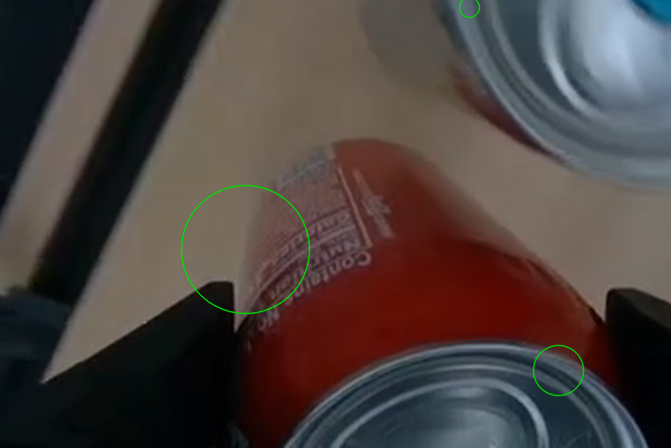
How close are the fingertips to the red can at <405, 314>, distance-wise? ~32mm
